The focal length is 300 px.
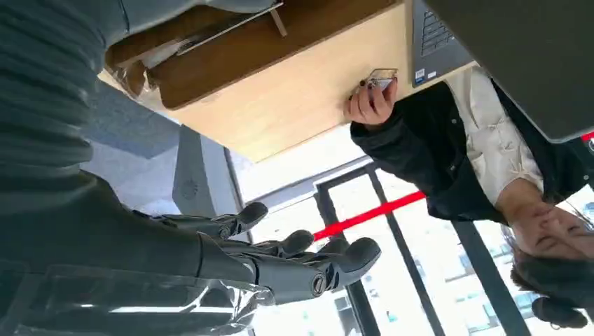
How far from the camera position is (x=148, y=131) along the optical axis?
171.1cm

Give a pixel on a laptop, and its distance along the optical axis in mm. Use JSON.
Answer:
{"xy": [437, 34], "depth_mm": 439}

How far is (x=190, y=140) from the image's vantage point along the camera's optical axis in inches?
55.14

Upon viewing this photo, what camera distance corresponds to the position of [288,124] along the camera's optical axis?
579mm

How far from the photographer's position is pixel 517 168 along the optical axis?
0.751 metres

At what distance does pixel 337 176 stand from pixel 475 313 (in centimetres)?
189.6

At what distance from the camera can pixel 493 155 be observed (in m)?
0.770

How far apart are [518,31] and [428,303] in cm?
329.0

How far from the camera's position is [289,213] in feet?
12.597

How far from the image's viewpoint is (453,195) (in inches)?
31.68

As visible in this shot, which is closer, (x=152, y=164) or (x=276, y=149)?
(x=276, y=149)

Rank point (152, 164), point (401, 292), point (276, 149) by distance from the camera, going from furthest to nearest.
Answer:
point (401, 292) → point (152, 164) → point (276, 149)

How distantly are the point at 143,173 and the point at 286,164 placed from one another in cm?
123.5

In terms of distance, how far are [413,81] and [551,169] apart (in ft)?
1.572

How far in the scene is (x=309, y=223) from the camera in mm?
3716

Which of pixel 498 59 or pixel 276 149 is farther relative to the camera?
pixel 276 149

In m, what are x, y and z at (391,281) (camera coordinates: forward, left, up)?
(3.153, -0.985, -1.166)

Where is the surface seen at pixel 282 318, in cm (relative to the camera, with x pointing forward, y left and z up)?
(348.5, 17.2, -171.0)

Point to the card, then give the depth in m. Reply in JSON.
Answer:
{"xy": [382, 75], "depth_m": 0.514}
